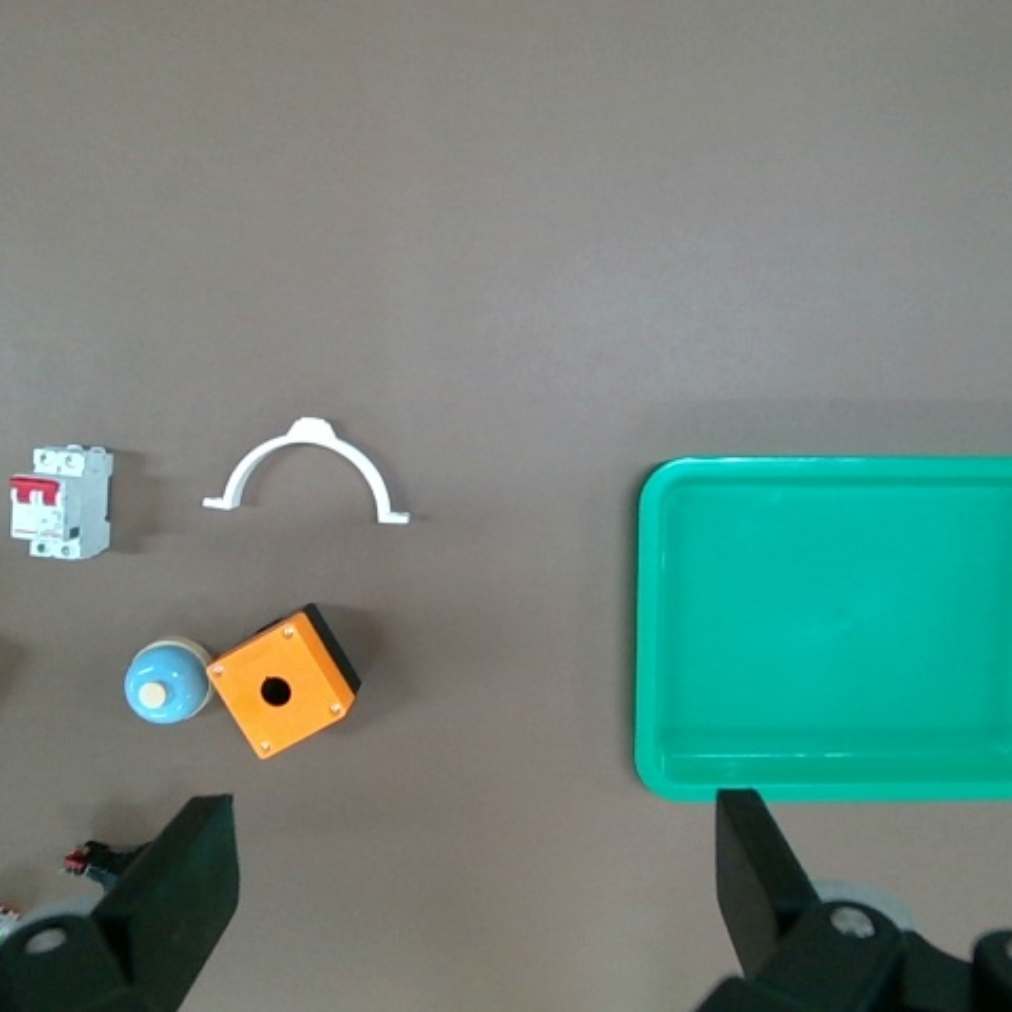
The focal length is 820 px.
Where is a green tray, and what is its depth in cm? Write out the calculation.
Pixel: (859, 620)
Endpoints: (861, 458), (861, 798)
Size in pixels = 798 − 458 = 340 px
Real size ≈ 26.3 cm
Distance from the camera = focal length × real size / size in pixels = 820 × 26.3 / 340 = 63.4 cm
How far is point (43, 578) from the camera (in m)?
0.627
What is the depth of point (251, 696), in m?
0.572
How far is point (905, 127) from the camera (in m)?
0.584
